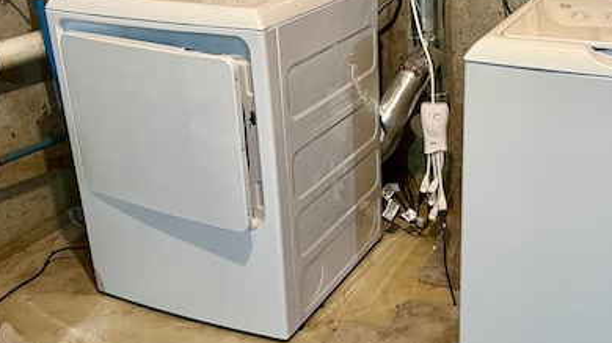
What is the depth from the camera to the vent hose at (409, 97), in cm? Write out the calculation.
Edges: (437, 50), (381, 157)
Physical size across the view ≈ 35.4 cm
Size in pixels = sqrt((437 - 381)^2 + (157 - 50)^2) = 121 px
Focal length ≈ 720 px
Depth = focal length * physical size / size in pixels = 720 * 35.4 / 121 = 210.6 cm
